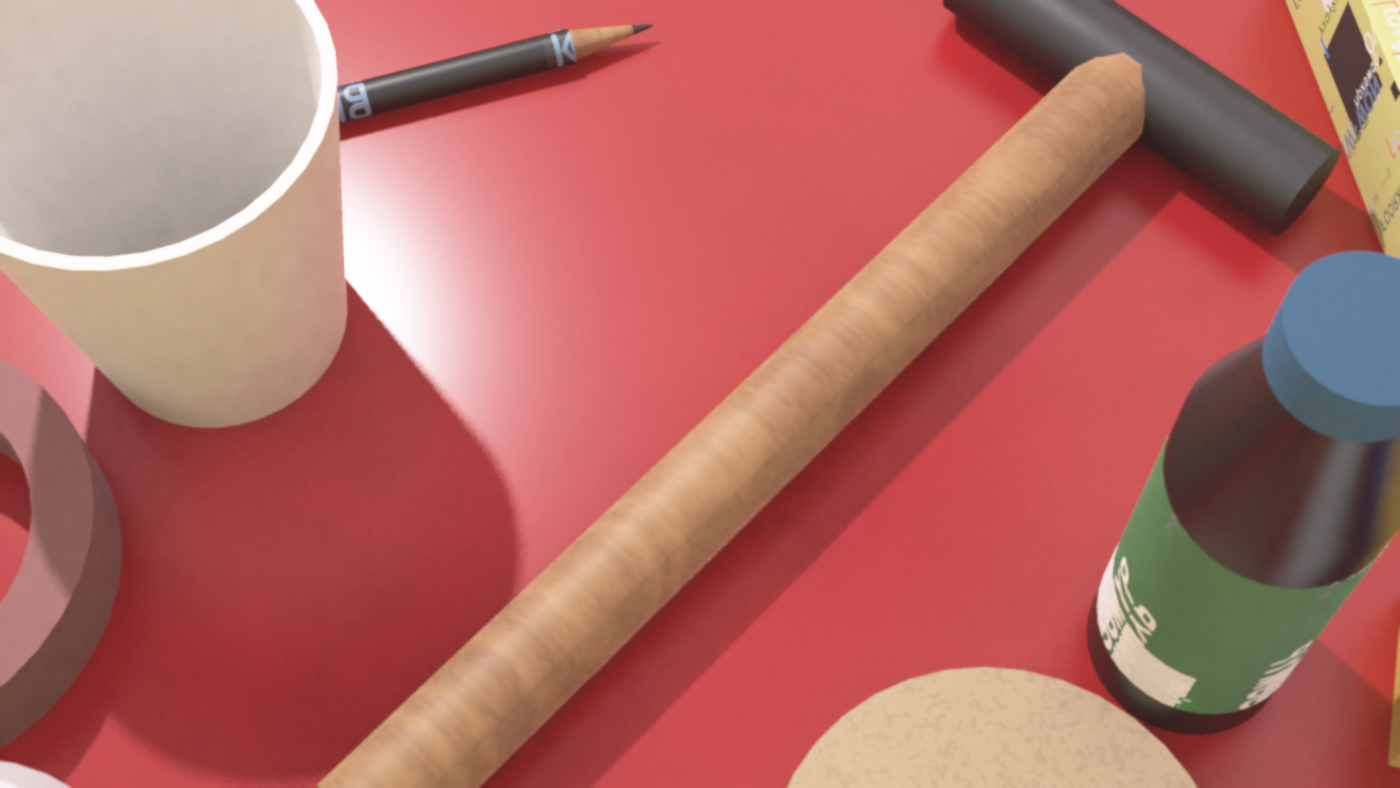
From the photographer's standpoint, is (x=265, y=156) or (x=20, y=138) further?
(x=265, y=156)

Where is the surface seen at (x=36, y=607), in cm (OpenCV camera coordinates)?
(-14.7, 4.7, 42.6)

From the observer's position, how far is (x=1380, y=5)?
0.487 metres

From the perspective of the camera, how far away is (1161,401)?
477 millimetres

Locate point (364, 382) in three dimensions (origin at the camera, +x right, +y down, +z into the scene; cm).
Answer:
(-8.4, -0.3, 48.0)

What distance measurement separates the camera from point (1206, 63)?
0.497 m

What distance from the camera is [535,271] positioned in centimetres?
49.6

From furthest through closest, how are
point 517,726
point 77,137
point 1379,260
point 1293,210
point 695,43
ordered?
point 695,43, point 1293,210, point 77,137, point 517,726, point 1379,260

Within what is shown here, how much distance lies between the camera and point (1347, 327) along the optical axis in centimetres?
32.0

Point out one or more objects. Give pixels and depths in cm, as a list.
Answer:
- pen (475, 70): 51.6 cm

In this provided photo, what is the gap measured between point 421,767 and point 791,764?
0.084m

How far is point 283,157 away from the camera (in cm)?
47.3

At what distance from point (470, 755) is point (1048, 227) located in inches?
8.11

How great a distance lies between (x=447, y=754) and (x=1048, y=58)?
24.2 centimetres

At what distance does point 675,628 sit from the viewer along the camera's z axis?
44.9 cm

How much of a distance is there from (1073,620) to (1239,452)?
11.5cm

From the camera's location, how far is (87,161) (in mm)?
464

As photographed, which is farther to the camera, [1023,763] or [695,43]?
[695,43]
